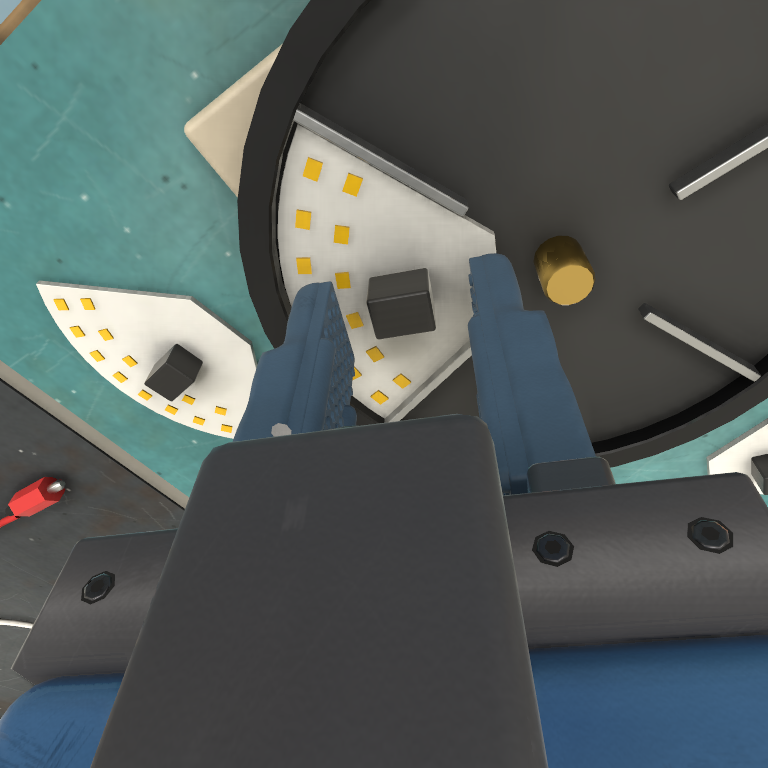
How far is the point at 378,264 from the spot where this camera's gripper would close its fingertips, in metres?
0.017

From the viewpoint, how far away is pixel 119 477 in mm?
298

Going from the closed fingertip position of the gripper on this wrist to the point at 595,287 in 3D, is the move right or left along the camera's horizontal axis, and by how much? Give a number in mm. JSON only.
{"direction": "right", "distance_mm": 58}

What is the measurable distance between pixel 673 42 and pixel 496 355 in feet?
0.281

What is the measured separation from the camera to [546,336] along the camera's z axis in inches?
4.43

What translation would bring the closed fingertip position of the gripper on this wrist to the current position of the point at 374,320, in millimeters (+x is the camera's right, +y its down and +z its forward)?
(-9, 2, 1)

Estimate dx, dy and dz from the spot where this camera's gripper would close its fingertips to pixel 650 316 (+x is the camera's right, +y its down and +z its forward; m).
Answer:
(0.074, 0.000, 0.011)

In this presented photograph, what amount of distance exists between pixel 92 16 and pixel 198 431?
0.173 meters

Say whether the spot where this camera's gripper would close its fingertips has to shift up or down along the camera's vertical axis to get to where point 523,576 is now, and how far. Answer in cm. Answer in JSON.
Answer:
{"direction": "down", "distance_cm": 4.3}

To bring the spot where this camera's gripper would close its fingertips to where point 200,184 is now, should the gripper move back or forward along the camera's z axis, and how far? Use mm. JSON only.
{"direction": "forward", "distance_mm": 35}

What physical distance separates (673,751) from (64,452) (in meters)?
0.305

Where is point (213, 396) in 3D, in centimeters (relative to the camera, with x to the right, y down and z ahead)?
(-7.8, 0.6, 25.3)

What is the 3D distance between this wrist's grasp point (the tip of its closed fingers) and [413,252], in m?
0.018

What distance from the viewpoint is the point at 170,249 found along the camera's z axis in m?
0.208

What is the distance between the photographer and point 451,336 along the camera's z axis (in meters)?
0.178

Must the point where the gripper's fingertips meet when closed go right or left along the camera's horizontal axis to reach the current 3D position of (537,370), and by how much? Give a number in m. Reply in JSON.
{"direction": "right", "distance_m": 0.023}

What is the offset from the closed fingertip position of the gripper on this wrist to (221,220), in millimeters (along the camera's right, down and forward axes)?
(-66, -39, 43)

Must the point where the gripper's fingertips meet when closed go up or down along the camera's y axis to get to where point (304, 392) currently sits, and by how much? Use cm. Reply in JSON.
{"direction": "down", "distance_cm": 2.3}

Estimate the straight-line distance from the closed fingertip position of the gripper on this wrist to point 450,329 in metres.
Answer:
0.025

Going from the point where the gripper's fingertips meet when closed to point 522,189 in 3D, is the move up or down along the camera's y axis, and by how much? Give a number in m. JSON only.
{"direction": "up", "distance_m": 0.032}
